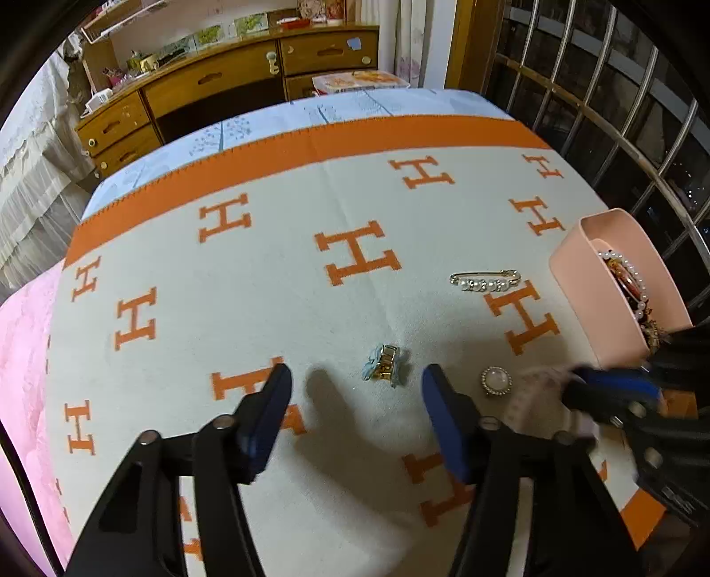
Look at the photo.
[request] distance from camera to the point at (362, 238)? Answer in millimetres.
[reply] 183 mm.
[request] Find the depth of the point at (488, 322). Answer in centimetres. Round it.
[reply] 15 cm.
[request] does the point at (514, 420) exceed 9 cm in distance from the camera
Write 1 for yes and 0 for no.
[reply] 1
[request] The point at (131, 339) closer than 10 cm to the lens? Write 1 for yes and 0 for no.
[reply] 0
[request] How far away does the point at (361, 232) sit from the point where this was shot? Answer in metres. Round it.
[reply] 0.18 m.
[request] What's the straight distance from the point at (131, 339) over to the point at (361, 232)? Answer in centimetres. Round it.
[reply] 19 cm.
